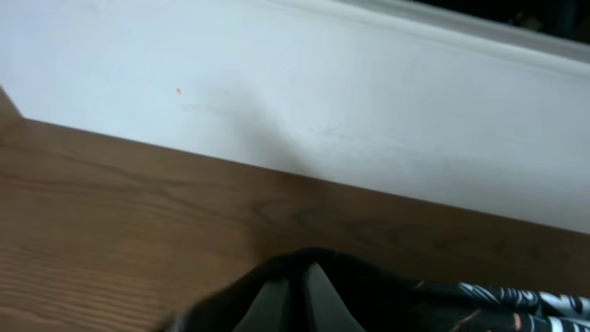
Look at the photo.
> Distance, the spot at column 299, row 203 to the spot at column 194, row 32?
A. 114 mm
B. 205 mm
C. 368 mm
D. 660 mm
C
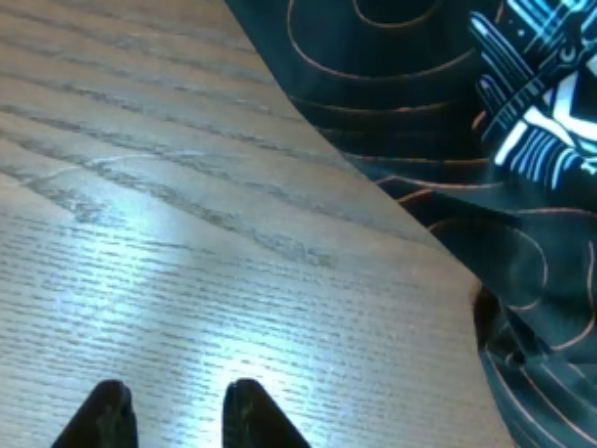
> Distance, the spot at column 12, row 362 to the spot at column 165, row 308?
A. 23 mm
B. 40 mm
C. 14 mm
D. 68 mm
D
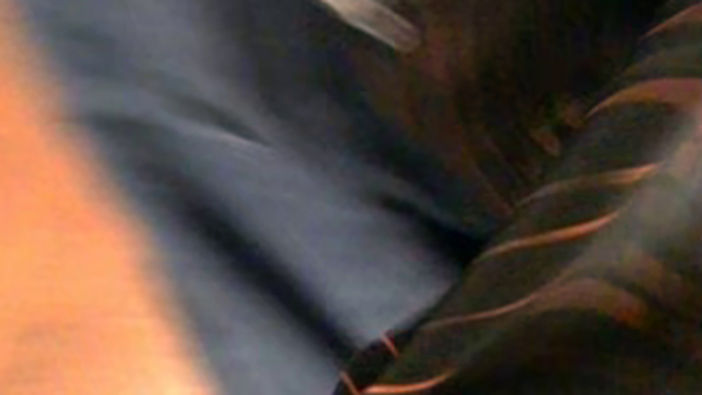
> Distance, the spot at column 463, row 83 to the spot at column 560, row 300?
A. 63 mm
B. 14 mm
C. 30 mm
A
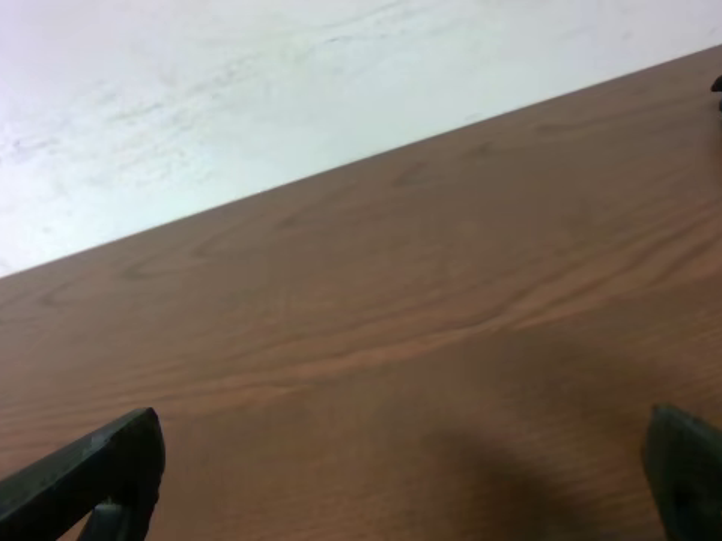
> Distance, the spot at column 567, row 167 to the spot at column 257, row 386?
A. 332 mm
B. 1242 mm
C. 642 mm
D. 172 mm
A
